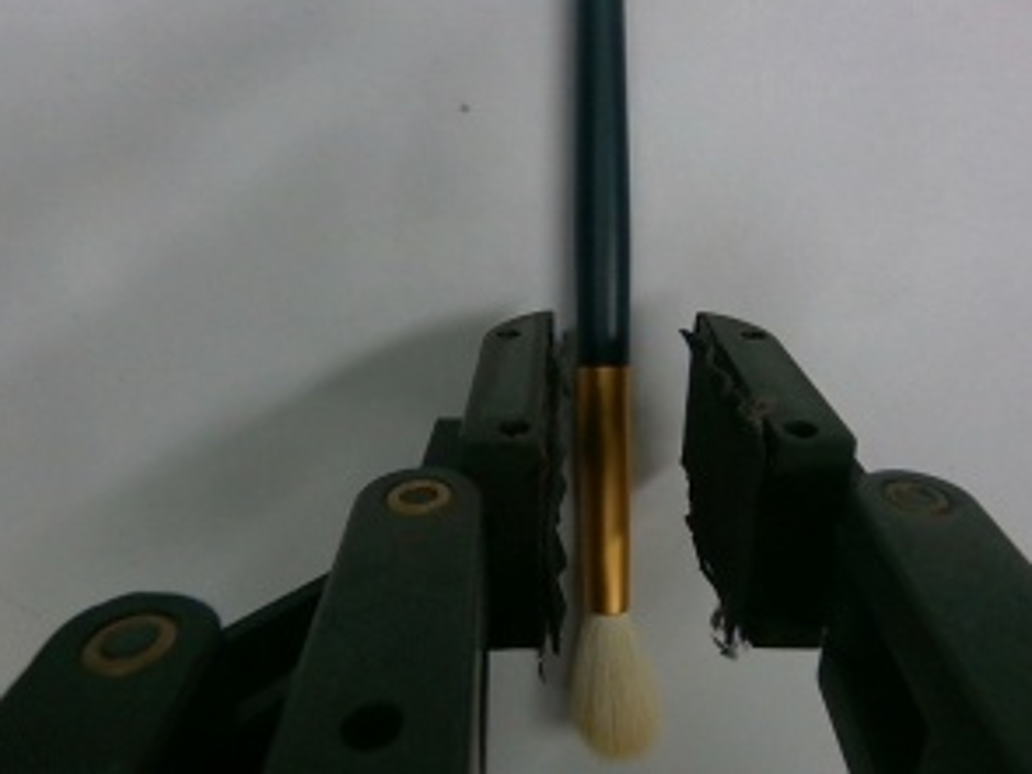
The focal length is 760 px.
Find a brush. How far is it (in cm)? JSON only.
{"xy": [617, 705], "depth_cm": 11.3}
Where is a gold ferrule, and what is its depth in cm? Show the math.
Position in the image: (599, 383)
Endpoints: (601, 369), (601, 614)
Span in pixels = 614 - 369 = 245 px
Real span: about 3.7 cm
Distance = focal length * real span / span in pixels = 760 * 3.7 / 245 = 11.5 cm
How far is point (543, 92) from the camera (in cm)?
11.2
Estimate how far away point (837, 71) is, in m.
0.118
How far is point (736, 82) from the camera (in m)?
0.116
